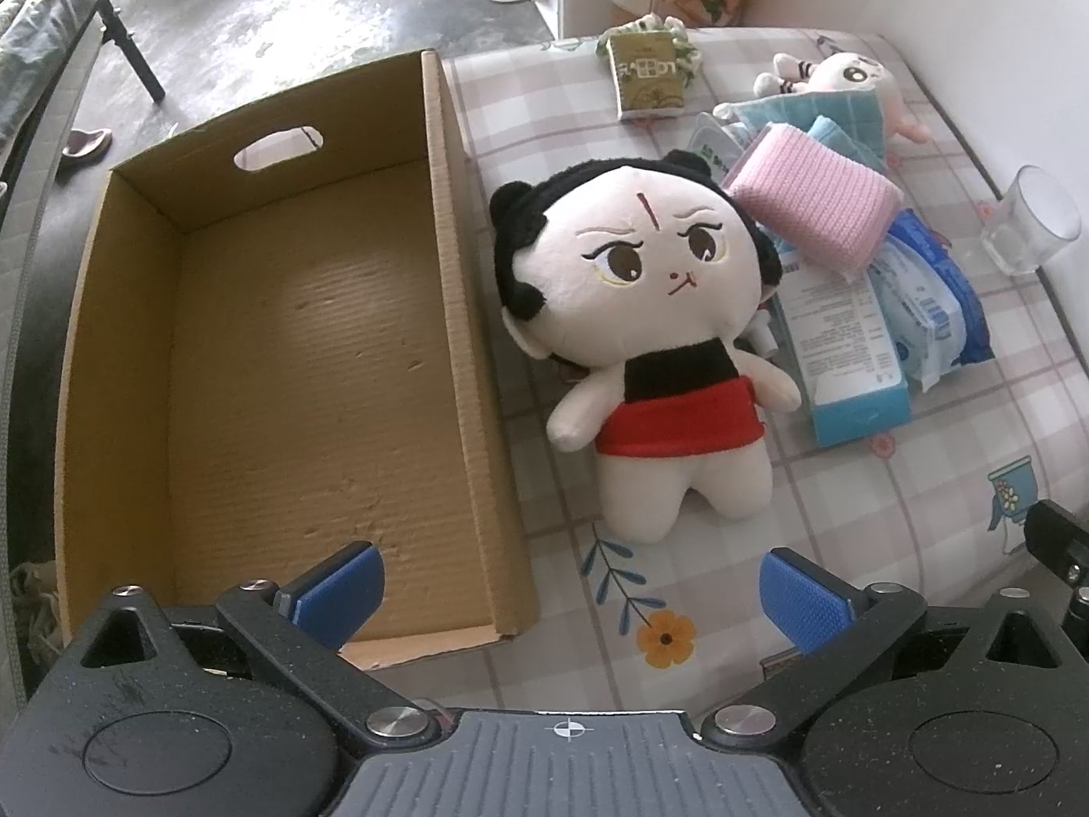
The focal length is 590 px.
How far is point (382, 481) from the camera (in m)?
0.37
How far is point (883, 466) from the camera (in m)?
0.36
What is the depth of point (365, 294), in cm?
41.0
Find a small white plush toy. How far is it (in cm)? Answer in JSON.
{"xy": [845, 78], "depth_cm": 38.8}
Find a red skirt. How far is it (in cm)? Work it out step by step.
Pixel: (680, 421)
Edge pixels: (595, 445), (753, 408)
Span in the image = √((753 − 595)² + (445 − 408)²) = 162 px
Actual span ≈ 8.9 cm
Distance from the camera = focal length × actual span ÷ span in the image = 590 × 8.9 ÷ 162 = 32.4 cm
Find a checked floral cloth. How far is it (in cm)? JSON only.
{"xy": [571, 603], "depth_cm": 34.3}
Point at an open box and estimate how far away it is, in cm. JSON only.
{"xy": [281, 336], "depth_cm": 40.2}
